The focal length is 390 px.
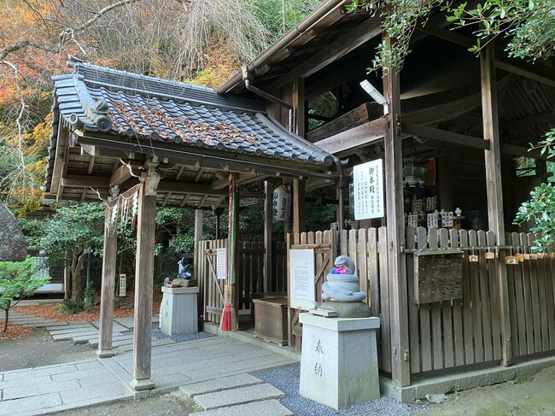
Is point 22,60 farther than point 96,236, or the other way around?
point 96,236

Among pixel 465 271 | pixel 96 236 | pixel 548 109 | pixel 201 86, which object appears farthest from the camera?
pixel 96 236

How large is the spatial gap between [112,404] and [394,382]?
135 inches

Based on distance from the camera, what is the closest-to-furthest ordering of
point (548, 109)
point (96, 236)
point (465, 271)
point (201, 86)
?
point (465, 271) → point (201, 86) → point (548, 109) → point (96, 236)

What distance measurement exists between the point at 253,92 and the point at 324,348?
17.2ft

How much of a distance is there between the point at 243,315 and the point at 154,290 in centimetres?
775

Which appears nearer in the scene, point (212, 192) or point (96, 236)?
point (212, 192)

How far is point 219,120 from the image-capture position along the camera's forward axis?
690 centimetres

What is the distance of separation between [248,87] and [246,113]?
76 centimetres

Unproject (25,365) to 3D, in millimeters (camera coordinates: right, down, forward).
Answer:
(-4704, 2929, 7336)

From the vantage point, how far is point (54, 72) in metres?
7.84

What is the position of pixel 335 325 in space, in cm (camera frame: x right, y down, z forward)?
(67, 135, 452)

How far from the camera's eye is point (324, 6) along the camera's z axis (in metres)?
5.21

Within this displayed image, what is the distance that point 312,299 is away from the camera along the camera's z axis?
6086 millimetres

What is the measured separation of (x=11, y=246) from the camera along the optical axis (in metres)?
7.09

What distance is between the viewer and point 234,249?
7406mm

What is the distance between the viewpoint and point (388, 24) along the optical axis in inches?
181

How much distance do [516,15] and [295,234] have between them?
13.9ft

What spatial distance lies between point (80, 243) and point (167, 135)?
9474 millimetres

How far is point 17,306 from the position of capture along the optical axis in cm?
1476

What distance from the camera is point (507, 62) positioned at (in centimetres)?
647

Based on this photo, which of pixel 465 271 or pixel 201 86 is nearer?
pixel 465 271

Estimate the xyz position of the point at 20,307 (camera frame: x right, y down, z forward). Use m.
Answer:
(-9.67, 3.73, 14.83)
